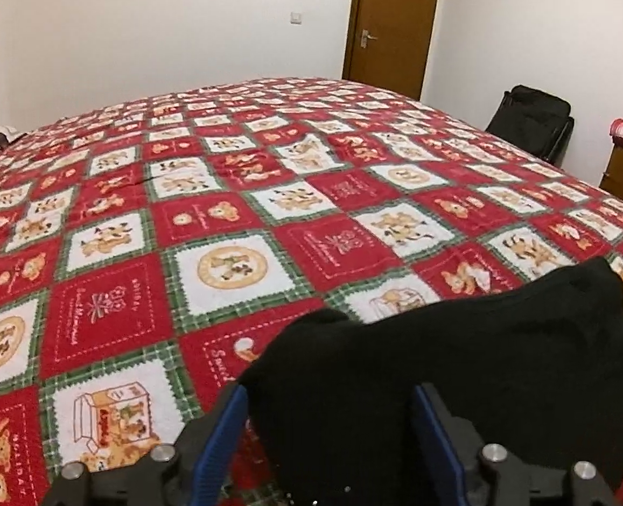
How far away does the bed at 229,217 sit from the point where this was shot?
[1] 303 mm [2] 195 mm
1
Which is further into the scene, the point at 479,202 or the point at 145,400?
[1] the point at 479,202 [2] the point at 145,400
1
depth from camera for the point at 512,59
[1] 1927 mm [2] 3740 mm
1
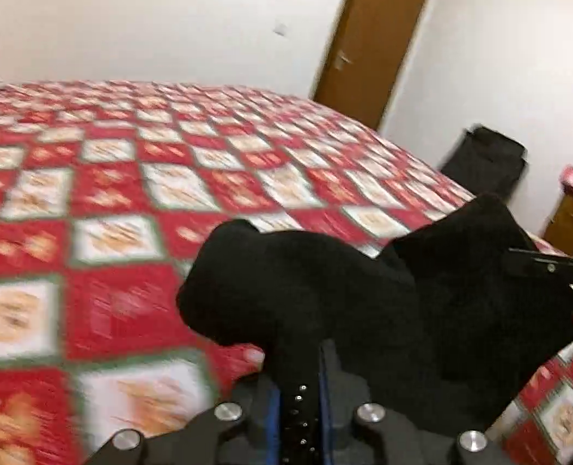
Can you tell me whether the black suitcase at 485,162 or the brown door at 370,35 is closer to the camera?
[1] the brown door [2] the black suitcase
2
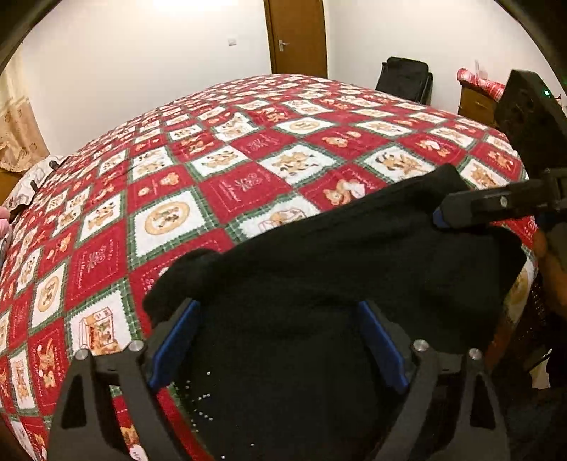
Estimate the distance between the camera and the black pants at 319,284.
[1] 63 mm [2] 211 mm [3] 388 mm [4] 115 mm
4
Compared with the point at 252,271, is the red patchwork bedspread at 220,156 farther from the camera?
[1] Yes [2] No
1
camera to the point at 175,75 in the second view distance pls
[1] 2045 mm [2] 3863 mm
1
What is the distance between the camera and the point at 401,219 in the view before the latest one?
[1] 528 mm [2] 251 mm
1
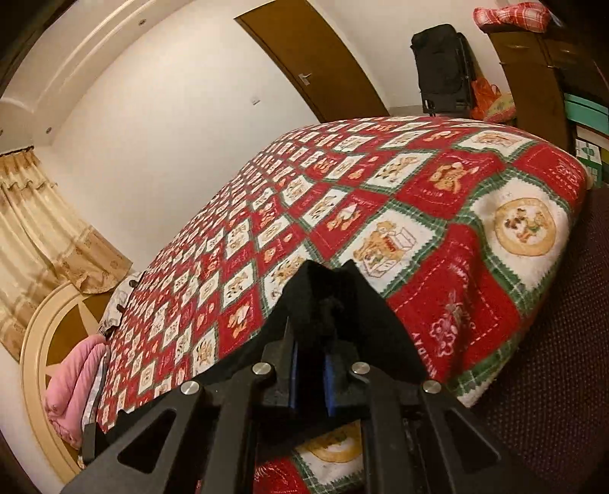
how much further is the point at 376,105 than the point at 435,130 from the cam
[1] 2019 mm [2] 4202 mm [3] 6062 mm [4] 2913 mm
1
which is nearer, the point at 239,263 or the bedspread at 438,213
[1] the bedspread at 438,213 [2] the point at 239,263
1
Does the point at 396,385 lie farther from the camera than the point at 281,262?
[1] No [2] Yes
1
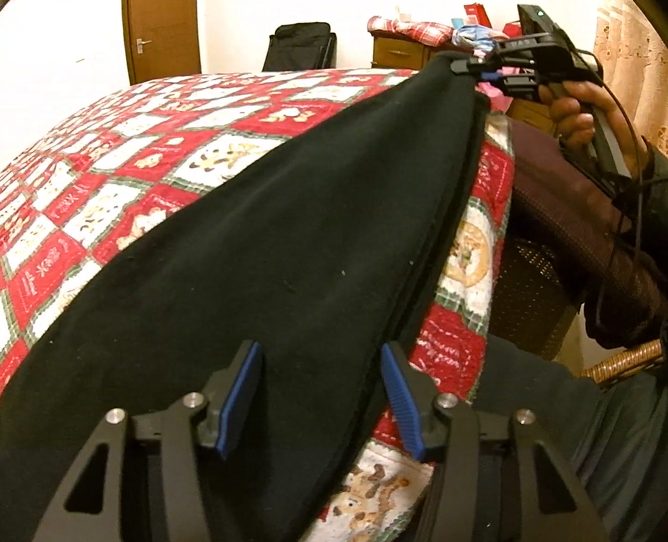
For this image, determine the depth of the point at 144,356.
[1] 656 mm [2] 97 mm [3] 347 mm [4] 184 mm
2
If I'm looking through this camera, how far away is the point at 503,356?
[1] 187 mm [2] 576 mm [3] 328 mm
1
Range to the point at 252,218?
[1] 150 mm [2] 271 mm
1
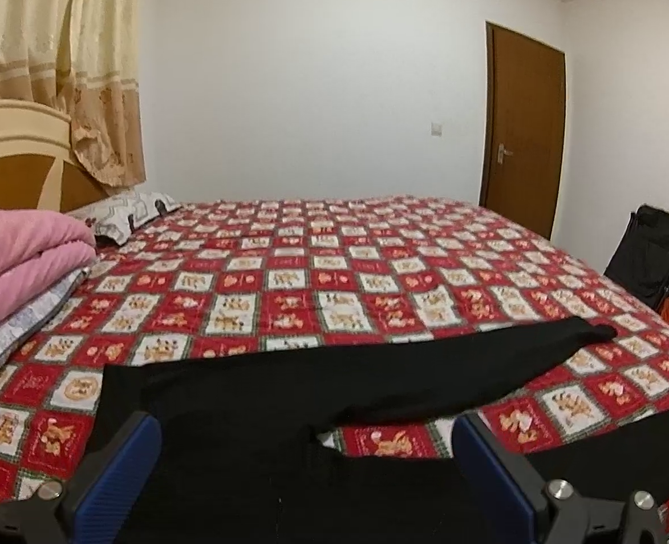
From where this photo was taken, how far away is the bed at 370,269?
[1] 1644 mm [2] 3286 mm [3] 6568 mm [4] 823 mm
4
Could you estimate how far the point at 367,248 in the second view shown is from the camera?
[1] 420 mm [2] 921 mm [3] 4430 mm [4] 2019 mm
1
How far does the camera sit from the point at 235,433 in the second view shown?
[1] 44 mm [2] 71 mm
2
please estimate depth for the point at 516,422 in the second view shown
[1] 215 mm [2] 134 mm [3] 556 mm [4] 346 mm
1
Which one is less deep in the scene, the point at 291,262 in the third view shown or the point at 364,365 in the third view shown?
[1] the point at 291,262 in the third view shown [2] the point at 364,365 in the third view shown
2
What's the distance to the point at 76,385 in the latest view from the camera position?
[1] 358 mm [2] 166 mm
1
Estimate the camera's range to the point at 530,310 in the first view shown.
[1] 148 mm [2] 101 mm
1
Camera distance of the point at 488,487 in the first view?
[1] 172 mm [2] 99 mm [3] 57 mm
3
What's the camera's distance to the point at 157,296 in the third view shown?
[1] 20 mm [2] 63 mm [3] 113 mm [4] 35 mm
3
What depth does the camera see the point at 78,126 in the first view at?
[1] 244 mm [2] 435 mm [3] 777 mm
3
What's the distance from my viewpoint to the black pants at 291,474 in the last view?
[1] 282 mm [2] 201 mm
1
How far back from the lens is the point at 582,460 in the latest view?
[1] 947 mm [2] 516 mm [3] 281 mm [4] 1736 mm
3
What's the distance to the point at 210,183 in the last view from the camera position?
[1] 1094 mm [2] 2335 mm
2
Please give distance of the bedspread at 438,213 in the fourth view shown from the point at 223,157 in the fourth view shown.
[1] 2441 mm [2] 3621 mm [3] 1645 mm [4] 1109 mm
1
